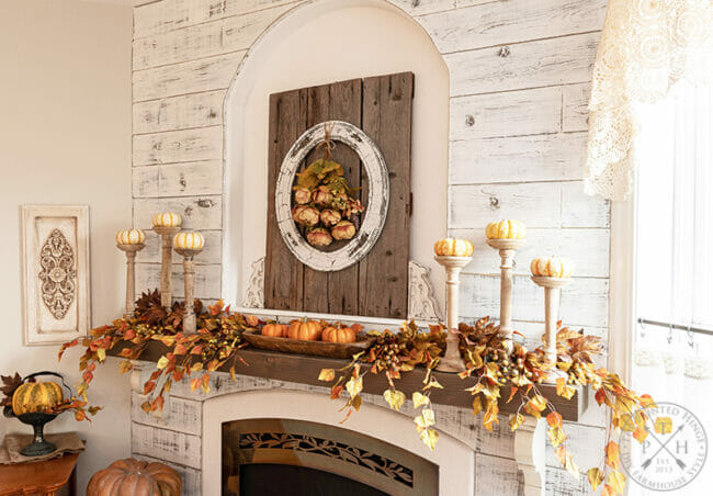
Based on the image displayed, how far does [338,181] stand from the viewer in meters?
2.04

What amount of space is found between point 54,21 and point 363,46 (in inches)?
59.7

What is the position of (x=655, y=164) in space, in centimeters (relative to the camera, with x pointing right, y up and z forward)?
(82, 23, 148)

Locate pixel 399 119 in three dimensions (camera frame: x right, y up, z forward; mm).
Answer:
(159, 472, 1979)

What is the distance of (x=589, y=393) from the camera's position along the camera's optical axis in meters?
1.58

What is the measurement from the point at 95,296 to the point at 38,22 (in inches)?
50.8

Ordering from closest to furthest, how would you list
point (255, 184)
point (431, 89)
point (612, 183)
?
point (612, 183) < point (431, 89) < point (255, 184)

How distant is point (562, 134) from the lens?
1690 millimetres

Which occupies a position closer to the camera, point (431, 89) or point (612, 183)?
point (612, 183)

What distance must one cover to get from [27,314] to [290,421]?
1.33 metres

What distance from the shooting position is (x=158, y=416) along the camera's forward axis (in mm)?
2438

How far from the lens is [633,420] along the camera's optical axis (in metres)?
1.44

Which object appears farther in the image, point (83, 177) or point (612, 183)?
point (83, 177)

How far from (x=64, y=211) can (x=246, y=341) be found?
1.19 m

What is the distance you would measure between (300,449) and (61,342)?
49.5 inches

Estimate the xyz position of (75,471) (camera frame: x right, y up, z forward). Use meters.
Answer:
(-1.32, -1.05, 2.53)

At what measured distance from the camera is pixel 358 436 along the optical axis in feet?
6.63

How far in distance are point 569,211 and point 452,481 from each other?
0.97m

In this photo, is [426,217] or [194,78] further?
[194,78]

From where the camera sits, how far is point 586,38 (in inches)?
65.5

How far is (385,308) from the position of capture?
199 centimetres

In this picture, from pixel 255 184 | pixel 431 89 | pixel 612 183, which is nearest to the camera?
pixel 612 183

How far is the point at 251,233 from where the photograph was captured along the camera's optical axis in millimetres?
2361
